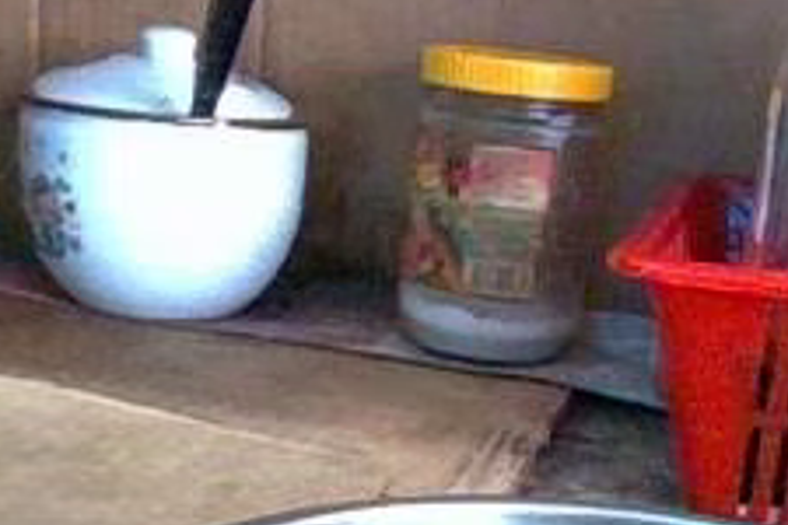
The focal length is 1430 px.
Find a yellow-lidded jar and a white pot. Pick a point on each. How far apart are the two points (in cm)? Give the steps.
Yellow-lidded jar: pixel (506, 155), depth ≈ 52.2 cm
White pot: pixel (162, 215), depth ≈ 53.7 cm
Gap in the image plane ≈ 13.0 cm
Depth gap = 53.7 - 52.2 = 1.5 cm
Total distance = sqrt(gap in the image plane^2 + depth gap^2) = sqrt(13.0^2 + 1.5^2) = 13.1 cm
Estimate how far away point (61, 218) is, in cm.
54.5
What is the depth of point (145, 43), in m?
0.567
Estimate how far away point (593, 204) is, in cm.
55.3
